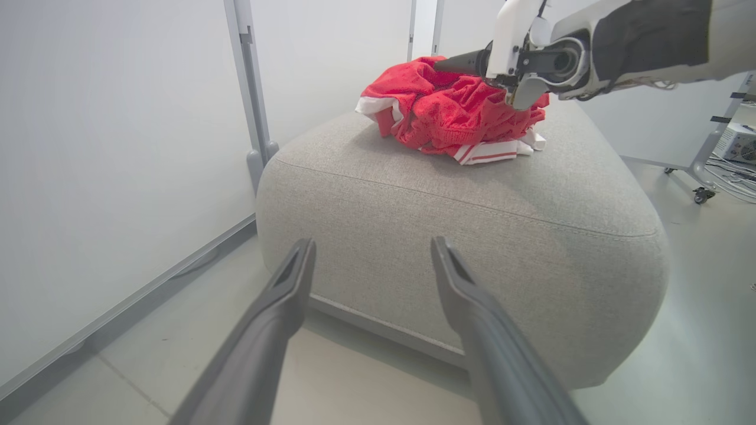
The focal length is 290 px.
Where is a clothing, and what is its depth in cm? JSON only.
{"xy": [442, 111], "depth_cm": 32.6}
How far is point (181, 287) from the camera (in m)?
0.653
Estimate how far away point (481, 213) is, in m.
0.325
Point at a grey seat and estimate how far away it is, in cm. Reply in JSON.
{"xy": [547, 217], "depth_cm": 30.8}
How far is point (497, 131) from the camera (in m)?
0.345
